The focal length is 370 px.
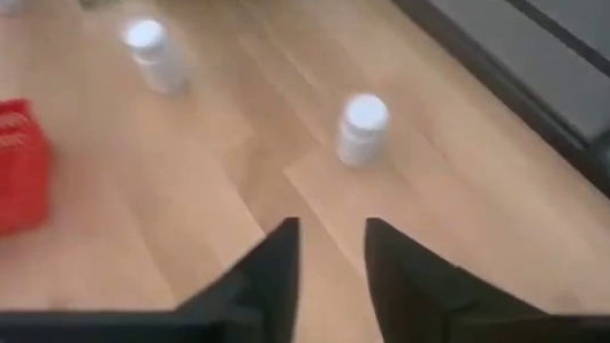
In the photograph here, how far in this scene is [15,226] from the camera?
0.313 metres

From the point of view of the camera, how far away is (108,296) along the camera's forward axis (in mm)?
311

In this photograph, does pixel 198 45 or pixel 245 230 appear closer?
pixel 245 230

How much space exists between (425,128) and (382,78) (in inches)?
2.90

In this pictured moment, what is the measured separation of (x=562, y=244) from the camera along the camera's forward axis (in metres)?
0.331

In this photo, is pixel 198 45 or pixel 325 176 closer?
pixel 325 176

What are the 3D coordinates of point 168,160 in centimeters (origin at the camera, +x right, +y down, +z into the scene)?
(-13.5, -1.1, 36.6)

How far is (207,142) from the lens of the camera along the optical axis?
1.231 ft

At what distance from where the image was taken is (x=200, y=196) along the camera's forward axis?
350 mm

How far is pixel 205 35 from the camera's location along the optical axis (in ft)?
1.432

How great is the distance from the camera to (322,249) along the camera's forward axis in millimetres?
329

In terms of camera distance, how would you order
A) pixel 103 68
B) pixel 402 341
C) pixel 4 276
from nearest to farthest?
pixel 402 341 → pixel 4 276 → pixel 103 68

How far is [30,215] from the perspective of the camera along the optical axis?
0.305m

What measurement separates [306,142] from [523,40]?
1.009 feet

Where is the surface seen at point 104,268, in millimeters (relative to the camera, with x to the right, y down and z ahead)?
(-175, 85, 320)

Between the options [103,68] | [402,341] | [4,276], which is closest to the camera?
[402,341]

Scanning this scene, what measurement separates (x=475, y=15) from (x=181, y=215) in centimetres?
39.6

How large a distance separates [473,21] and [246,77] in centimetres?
26.6

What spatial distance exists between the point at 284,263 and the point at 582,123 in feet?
1.371

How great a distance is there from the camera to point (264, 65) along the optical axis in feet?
1.369

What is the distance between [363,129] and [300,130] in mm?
89

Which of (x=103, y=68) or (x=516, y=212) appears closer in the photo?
(x=516, y=212)

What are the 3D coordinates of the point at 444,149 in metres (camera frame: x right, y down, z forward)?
(0.139, -0.022, 0.372)
